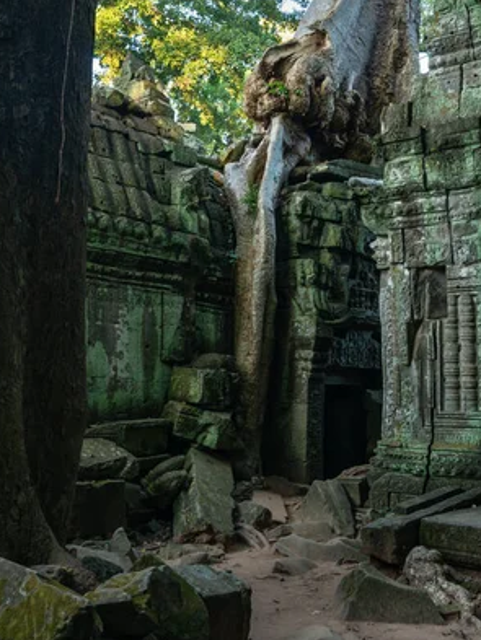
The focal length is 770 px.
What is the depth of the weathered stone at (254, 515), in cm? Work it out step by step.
Edges: (236, 508), (271, 522)
Real size ~ 29.5 cm
Size in pixels = sqrt((271 - 236)**2 + (522 - 508)**2) = 38 px
Distance = focal length * real size / size in pixels = 770 * 29.5 / 38 = 597.8 cm
